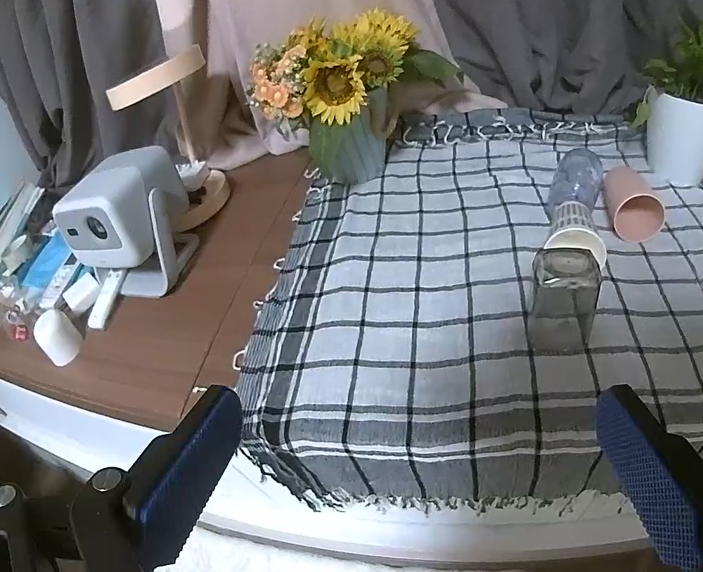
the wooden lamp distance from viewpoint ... 554 mm
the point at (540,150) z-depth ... 678 mm
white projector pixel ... (118,218)
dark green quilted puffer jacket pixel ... Not visible
